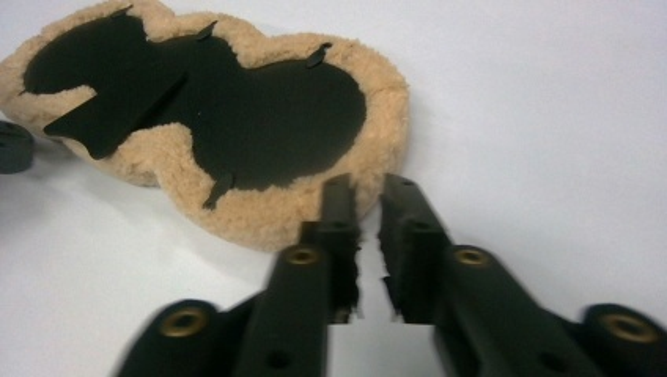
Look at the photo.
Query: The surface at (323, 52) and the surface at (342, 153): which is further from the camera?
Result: surface at (323, 52)
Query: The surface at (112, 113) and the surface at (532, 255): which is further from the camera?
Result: surface at (112, 113)
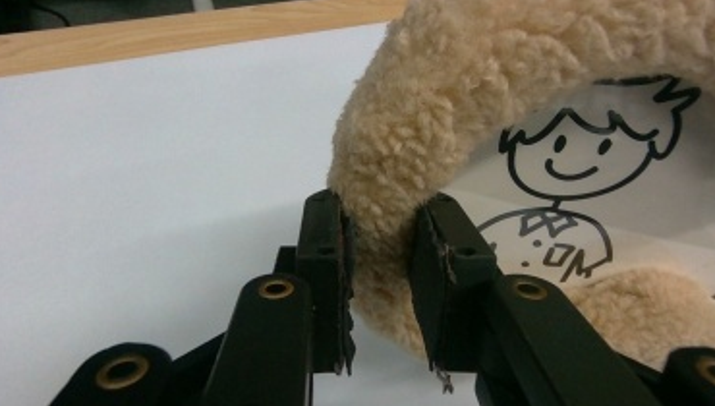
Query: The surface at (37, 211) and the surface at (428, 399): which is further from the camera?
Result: surface at (37, 211)
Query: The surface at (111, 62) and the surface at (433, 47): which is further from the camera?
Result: surface at (111, 62)
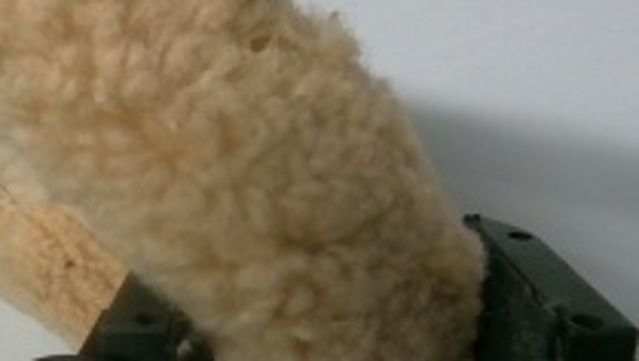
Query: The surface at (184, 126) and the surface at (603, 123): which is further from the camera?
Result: surface at (603, 123)
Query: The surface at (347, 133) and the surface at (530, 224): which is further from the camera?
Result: surface at (530, 224)
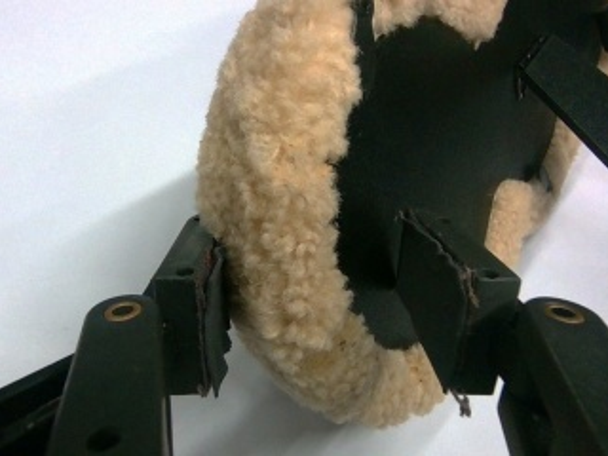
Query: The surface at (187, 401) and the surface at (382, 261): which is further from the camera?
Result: surface at (187, 401)
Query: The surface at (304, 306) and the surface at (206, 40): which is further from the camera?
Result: surface at (206, 40)
